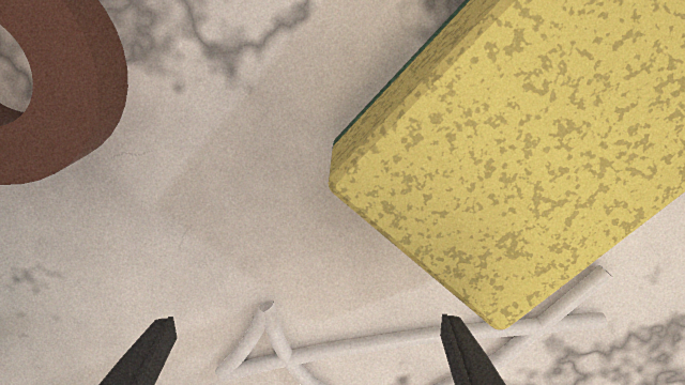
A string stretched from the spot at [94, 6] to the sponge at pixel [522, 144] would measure 12.5 cm.
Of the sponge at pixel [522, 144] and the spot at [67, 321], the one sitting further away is the spot at [67, 321].
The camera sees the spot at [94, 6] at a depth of 13.4 cm.
